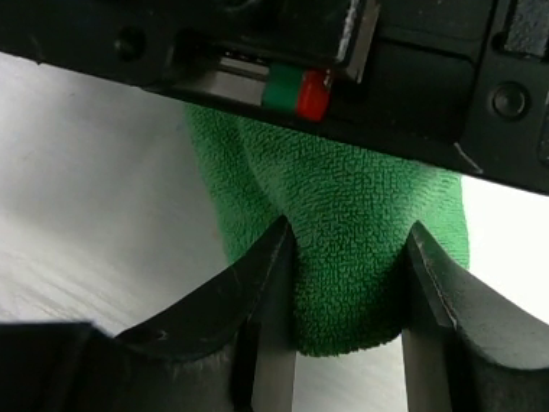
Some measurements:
The point at (278, 161) — depth?
0.133 metres
Which of the point at (146, 350) or the point at (393, 363) is the shorter distance from the camera?
the point at (146, 350)
The point at (16, 19) — depth?
0.074 metres
Checking: how far is the point at (278, 161) from the point at (396, 57)?
0.064 metres
Work out how far the point at (438, 33) is from the camera's viewpoint.
0.069 metres
Of the point at (259, 162) and the point at (396, 57), which has the smaller depth?
the point at (396, 57)
What is the direct line distance between the point at (259, 162) and the point at (146, 350)?
0.104 metres
